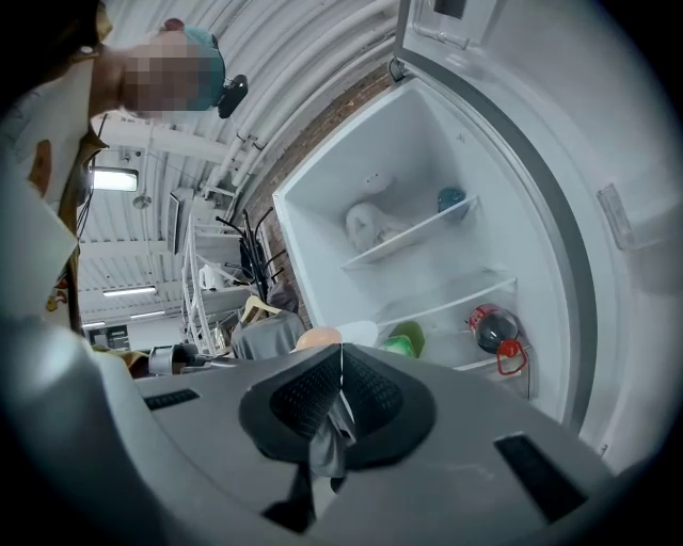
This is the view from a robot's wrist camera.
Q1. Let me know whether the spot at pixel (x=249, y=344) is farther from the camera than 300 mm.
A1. Yes.

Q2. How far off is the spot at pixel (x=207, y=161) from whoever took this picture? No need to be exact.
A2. 1224 mm.

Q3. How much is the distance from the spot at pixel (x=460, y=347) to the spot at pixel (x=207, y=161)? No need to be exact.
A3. 2444 mm.

